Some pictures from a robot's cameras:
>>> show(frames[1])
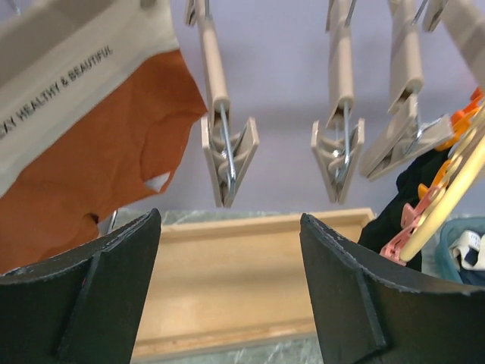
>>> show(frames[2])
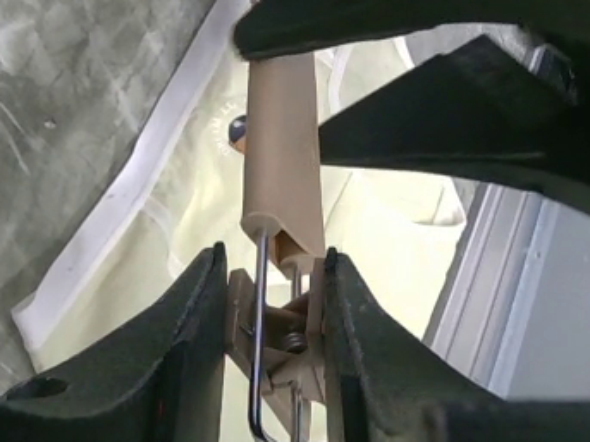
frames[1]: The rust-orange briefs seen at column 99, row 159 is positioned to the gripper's left.
